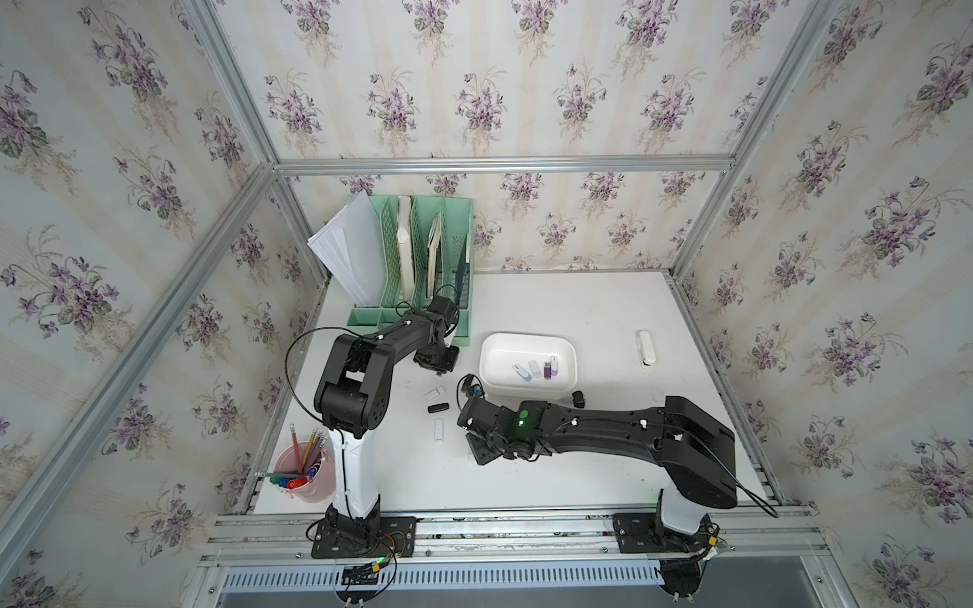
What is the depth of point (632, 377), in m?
1.006
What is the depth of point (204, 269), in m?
0.702
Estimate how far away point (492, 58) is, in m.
0.812
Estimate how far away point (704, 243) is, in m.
1.154
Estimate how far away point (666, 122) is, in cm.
92.1
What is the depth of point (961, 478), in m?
0.539
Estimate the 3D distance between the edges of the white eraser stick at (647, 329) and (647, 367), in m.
0.111
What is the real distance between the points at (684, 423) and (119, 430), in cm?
84.6
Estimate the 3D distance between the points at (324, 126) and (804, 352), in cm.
121.4
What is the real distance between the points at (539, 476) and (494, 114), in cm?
85.9
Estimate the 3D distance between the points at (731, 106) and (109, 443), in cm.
138.8
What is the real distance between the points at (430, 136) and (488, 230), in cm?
33.4
